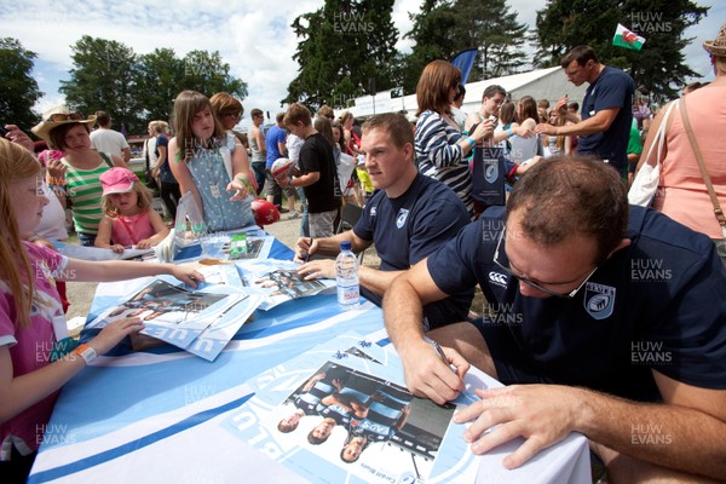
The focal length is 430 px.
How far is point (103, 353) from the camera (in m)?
1.162
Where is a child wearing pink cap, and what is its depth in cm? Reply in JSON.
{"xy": [127, 213], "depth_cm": 219.4}
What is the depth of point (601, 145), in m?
2.528
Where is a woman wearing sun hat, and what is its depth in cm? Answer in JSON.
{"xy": [76, 167], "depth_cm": 228.6}
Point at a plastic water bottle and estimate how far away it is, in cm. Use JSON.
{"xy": [347, 277], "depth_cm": 143.4}
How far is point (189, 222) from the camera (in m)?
2.175
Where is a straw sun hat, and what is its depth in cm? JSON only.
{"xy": [59, 120], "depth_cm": 216.1}
